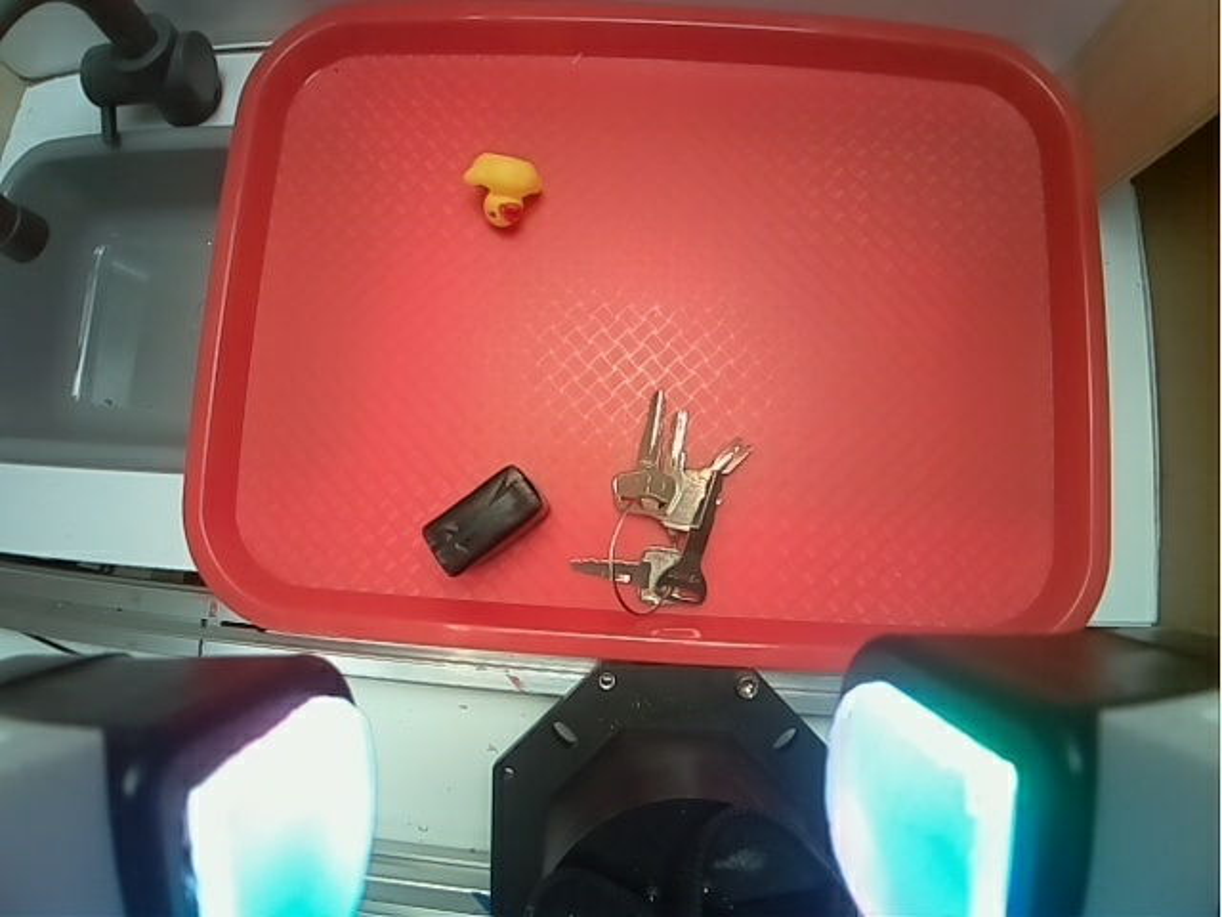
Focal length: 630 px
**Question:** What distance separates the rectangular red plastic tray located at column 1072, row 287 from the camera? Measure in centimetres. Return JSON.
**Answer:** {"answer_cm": 28}

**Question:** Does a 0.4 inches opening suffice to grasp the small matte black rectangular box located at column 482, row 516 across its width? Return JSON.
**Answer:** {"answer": false}

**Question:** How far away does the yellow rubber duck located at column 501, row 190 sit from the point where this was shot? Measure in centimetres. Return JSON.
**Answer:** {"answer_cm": 28}

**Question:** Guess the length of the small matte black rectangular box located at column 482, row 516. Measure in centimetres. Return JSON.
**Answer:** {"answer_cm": 5}

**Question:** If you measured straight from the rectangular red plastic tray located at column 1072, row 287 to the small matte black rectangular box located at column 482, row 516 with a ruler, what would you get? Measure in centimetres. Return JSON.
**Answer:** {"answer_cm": 29}

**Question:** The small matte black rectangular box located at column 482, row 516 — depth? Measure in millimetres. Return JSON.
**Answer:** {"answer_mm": 241}

